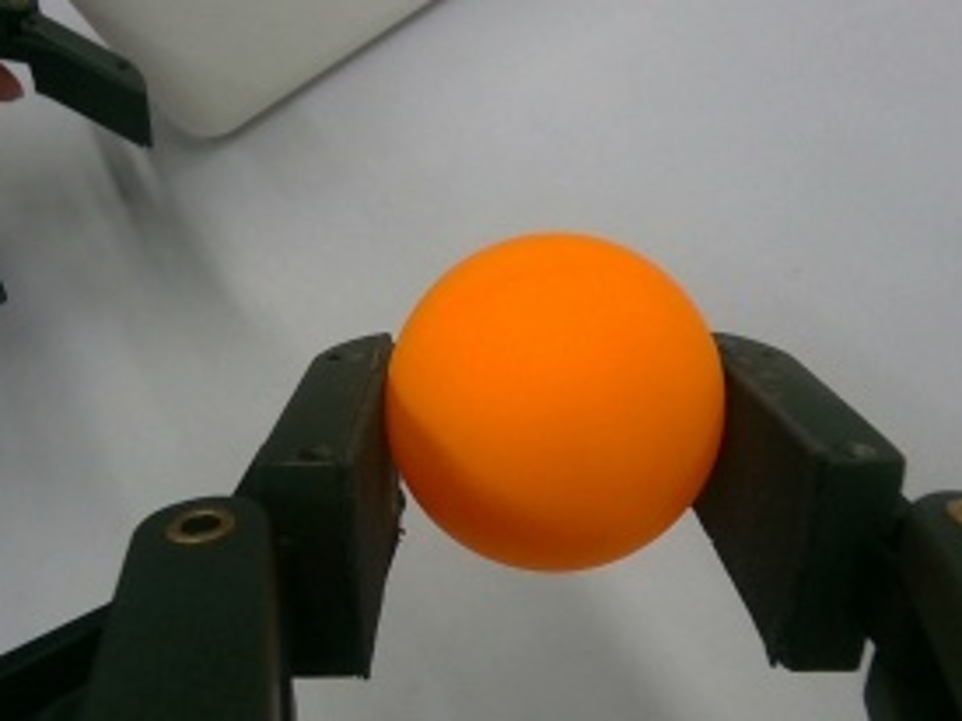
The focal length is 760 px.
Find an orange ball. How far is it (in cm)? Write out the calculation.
Location: (557, 383)
Edges: (386, 402), (722, 402)
Apparent size = 722 - 386 = 336 px
Physical size ≈ 4.1 cm
Distance from the camera = focal length × physical size / apparent size = 760 × 4.1 / 336 = 9.3 cm
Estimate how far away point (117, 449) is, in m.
0.242
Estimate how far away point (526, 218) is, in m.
0.242
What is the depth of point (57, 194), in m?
0.322
